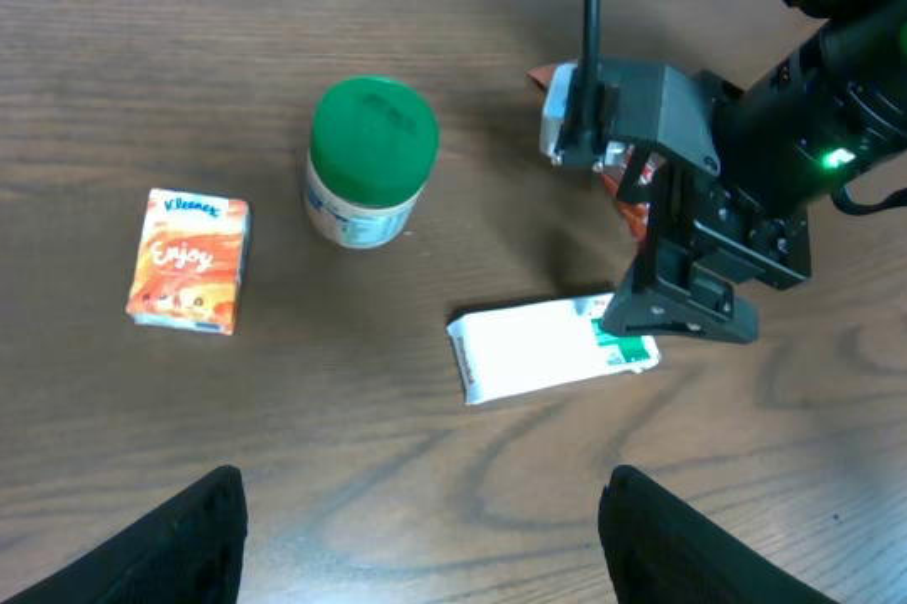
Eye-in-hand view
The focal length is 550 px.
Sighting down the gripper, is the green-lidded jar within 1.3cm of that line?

no

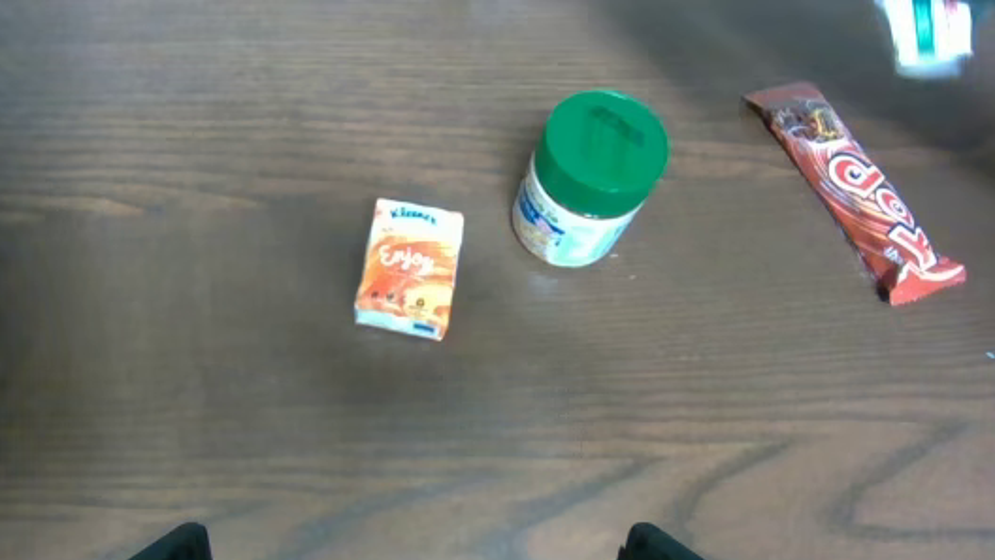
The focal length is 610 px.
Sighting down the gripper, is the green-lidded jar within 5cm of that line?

no

